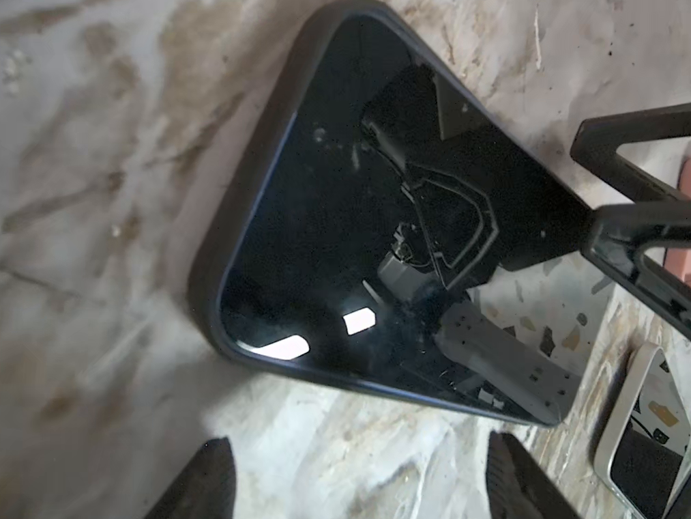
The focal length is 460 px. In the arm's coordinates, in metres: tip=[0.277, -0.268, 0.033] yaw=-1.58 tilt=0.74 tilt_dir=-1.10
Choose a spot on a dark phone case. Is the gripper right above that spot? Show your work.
Dark phone case: pixel (254, 169)
Spot straight below the gripper: (296, 415)
Offset right in the image ~ -0.013 m
Offset up in the image ~ 0.057 m
Image right, in the arm's axes = (cos(yaw), sin(yaw)) = (cos(-1.58), sin(-1.58)) = (-0.009, -1.000)
Image up, in the arm's axes = (-sin(yaw), cos(yaw)) = (1.000, -0.009)
Move = offset right * image right + offset up * image up = -0.013 * (-0.009, -1.000) + 0.057 * (1.000, -0.009) = (0.057, 0.012) m
Target = tip + move = (0.277, -0.268) + (0.057, 0.012) = (0.334, -0.256) m
Length of the move = sqrt(0.057**2 + 0.012**2) = 0.058 m
Lined up (within 0.02 m)? 0.058 >= 0.02, so no
